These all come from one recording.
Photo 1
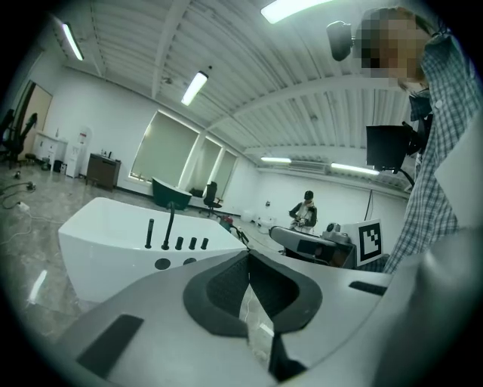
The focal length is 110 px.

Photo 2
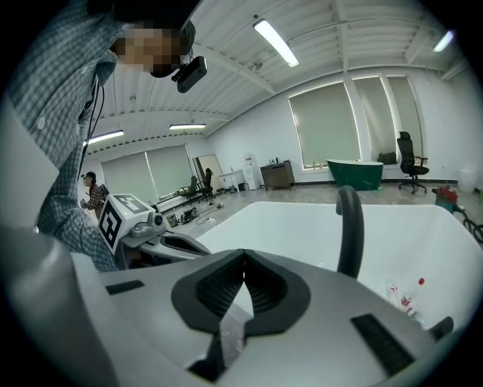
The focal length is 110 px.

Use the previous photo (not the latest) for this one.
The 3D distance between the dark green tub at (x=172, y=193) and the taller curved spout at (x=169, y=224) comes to two hundred seventy-seven centimetres.
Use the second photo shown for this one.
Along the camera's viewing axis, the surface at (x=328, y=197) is two hundred four centimetres out.
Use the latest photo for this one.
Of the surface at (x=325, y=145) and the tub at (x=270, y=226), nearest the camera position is the tub at (x=270, y=226).
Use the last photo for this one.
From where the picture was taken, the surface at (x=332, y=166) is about two hundred thirteen centimetres away.
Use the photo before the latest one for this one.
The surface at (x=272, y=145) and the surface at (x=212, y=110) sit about two hundred twenty-three centimetres from each other.
